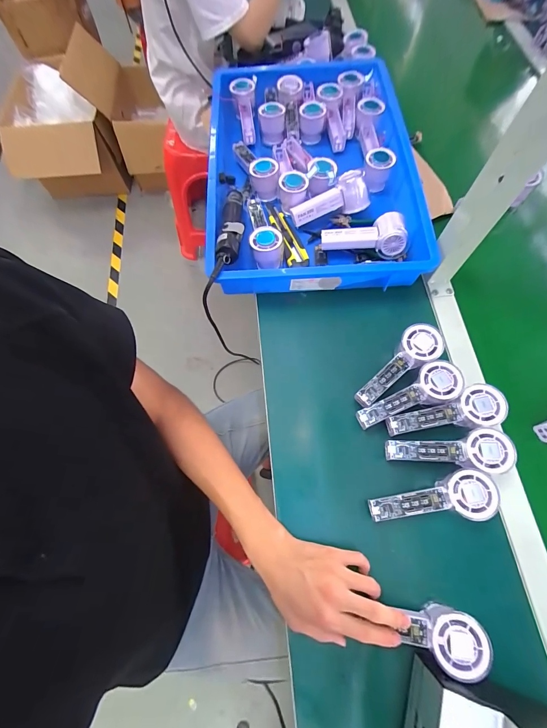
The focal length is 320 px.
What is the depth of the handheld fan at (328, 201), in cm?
59.0
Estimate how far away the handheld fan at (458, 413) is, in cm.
43.8
